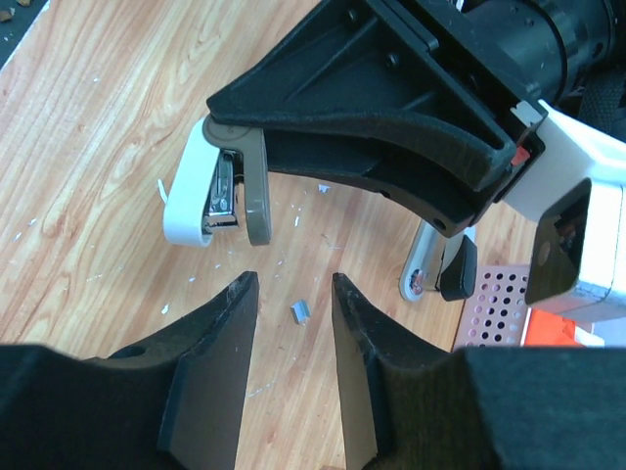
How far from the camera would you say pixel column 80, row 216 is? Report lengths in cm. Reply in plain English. Pixel column 80, row 216 sits 22.5 centimetres from the camera.
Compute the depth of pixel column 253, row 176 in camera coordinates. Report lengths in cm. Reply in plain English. The depth of pixel column 253, row 176 is 15.5 centimetres.
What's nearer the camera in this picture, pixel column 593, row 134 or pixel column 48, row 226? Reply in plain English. Out of pixel column 593, row 134 and pixel column 48, row 226, closest to the camera is pixel column 593, row 134.
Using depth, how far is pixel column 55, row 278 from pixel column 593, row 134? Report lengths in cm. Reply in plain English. The distance of pixel column 55, row 278 from pixel column 593, row 134 is about 26.7 centimetres.
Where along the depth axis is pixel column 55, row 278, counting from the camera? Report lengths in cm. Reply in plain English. The picture puts pixel column 55, row 278 at a depth of 21.7 centimetres.
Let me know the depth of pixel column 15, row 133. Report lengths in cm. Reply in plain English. The depth of pixel column 15, row 133 is 20.7 centimetres.
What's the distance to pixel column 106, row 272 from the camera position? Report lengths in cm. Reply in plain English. Pixel column 106, row 272 has a depth from the camera of 23.4 centimetres.
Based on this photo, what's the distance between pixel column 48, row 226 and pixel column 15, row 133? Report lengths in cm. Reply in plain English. The distance of pixel column 48, row 226 from pixel column 15, row 133 is about 5.3 centimetres.
